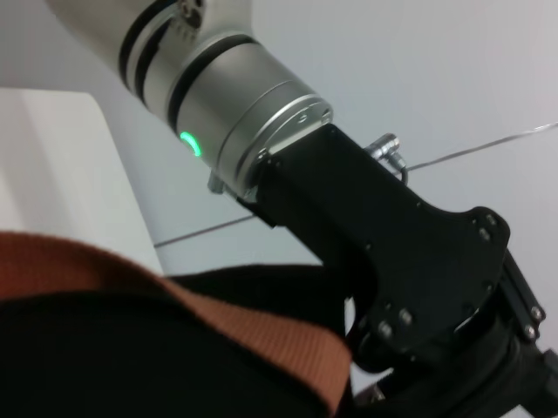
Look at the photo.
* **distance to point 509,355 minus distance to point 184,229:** -19 inches
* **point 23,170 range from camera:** 15 inches
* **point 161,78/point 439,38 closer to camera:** point 161,78
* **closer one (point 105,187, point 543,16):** point 105,187
